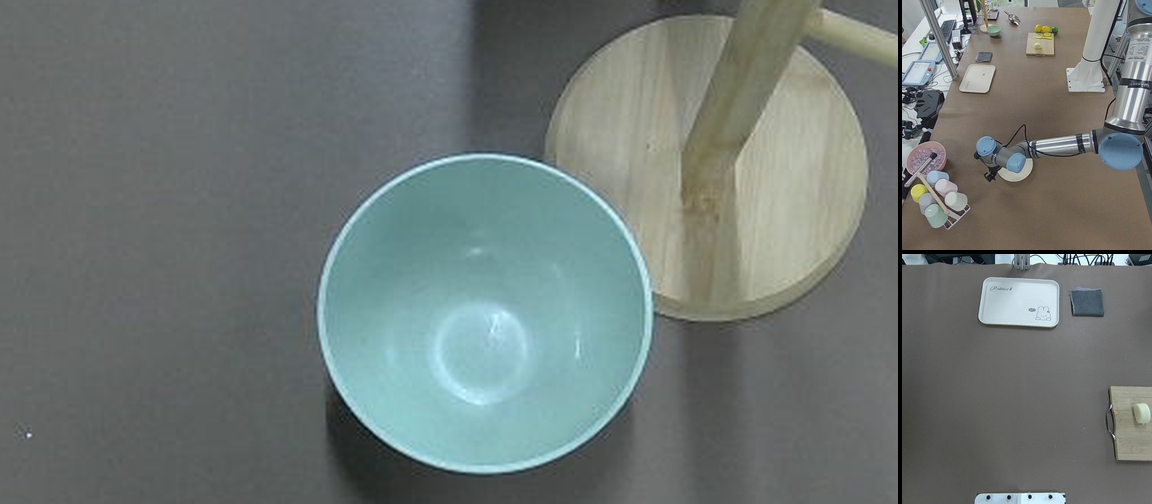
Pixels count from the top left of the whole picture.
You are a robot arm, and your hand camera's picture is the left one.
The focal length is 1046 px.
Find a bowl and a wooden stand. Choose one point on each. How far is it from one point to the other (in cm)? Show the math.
Bowl: at (482, 312), depth ≈ 46.8 cm
Wooden stand: at (774, 200), depth ≈ 48.2 cm
Difference across the image ≈ 14.4 cm
Depth difference = 48.2 − 46.8 = 1.4 cm
Total distance = √(difference across the image² + depth difference²) = √(14.4² + 1.4²) = 14.5 cm
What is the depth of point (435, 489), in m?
0.461
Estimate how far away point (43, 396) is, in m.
0.468
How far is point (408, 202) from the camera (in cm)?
43.9
